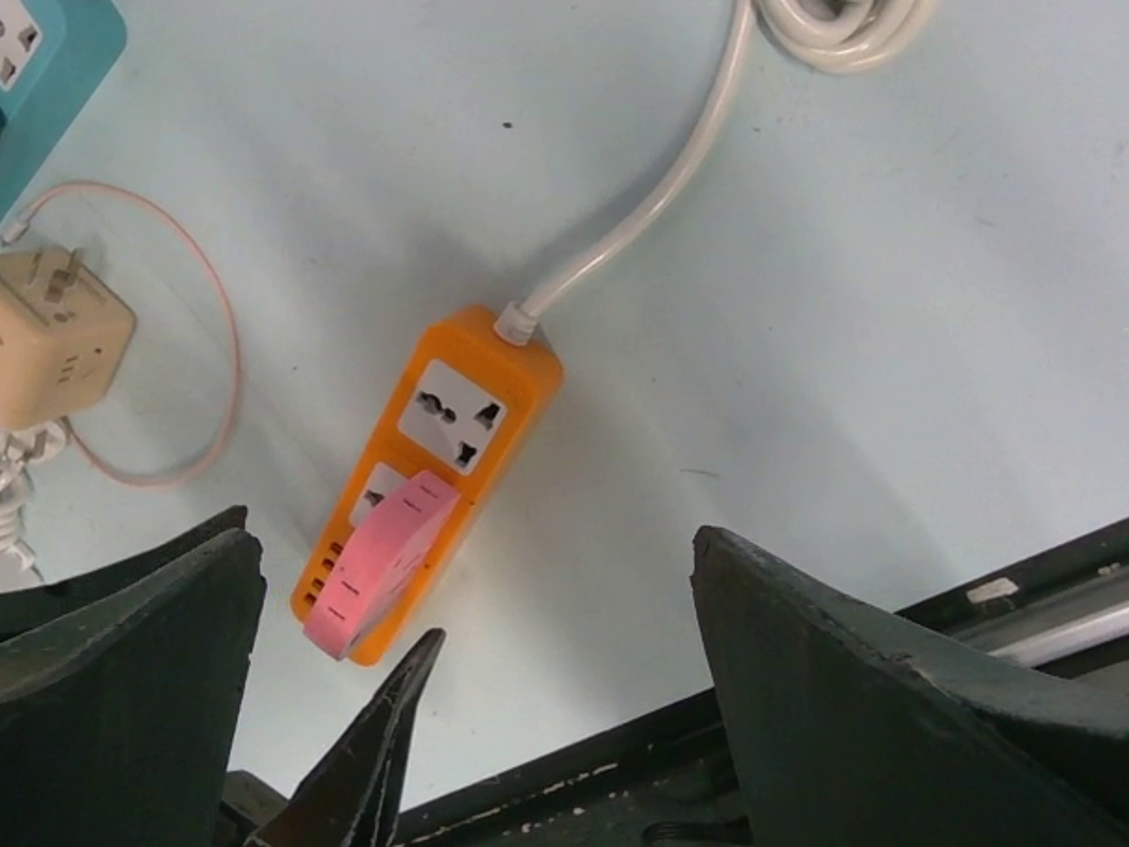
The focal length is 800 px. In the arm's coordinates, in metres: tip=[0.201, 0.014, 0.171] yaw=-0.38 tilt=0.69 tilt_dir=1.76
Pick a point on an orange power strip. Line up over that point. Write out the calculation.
Orange power strip: at (480, 385)
Going straight down, the gripper lands at: (659, 368)
Gap right in the image: about -0.056 m
Gap up in the image: about -0.005 m
Image right, in the arm's axes = (cos(yaw), sin(yaw)) = (cos(-0.38), sin(-0.38)) = (0.929, -0.371)
Image up, in the arm's axes = (-sin(yaw), cos(yaw)) = (0.371, 0.929)
Move = gap right * image right + gap up * image up = -0.056 * (0.929, -0.371) + (-0.005) * (0.371, 0.929) = (-0.054, 0.016) m
Target = tip + move = (0.201, 0.014) + (-0.054, 0.016) = (0.147, 0.030) m
Length of the move = sqrt((-0.054)^2 + 0.016^2) = 0.056 m
Lined up before the move (within 0.02 m)? 0.056 >= 0.02, so no
